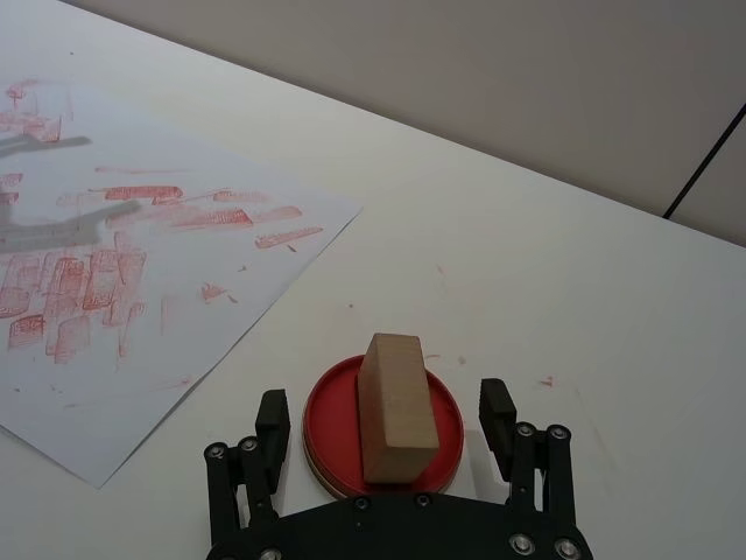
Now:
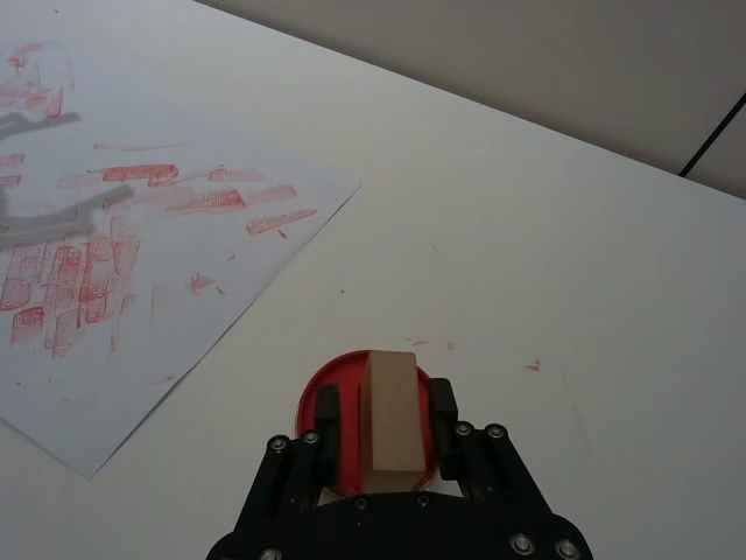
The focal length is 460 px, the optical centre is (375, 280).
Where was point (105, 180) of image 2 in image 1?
[107, 198]
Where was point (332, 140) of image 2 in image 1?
[332, 169]
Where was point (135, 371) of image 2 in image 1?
[146, 377]
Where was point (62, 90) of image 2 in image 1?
[62, 119]
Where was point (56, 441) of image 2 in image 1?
[60, 449]
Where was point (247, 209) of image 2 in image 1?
[254, 226]
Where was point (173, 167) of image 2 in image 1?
[176, 188]
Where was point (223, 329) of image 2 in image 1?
[237, 336]
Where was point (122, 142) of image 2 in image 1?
[125, 165]
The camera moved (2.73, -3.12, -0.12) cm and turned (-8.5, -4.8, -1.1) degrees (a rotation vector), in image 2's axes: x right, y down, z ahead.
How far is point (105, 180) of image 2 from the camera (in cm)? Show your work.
Same point in image 1: (107, 198)
Lens distortion: small
Without the rotation = (107, 198) rotated by (8.5, 4.8, 1.1) degrees = (150, 126)
Disparity in y = 126 − 180 = -54 px
Pixels from centre = 126 − 280 = -154 px
Depth = (focal length × move down − pixels from centre × move ahead) ÷ disparity = (460 × (-3.12) − (-154) × (-0.12)) ÷ (-54) = (-1435.2 − 18.48) ÷ (-54) = -1453.68 ÷ (-54) = 26.9 cm
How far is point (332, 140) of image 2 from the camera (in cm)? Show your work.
Same point in image 1: (332, 169)
Lens distortion: small
Without the rotation = (332, 169) rotated by (8.5, 4.8, 1.1) degrees = (372, 94)
Disparity in y = 94 − 140 = -46 px
Pixels from centre = 94 − 280 = -186 px
Depth = (focal length × move down − pixels from centre × move ahead) ÷ disparity = (460 × (-3.12) − (-186) × (-0.12)) ÷ (-46) = (-1435.2 − 22.32) ÷ (-46) = -1457.52 ÷ (-46) = 31.7 cm
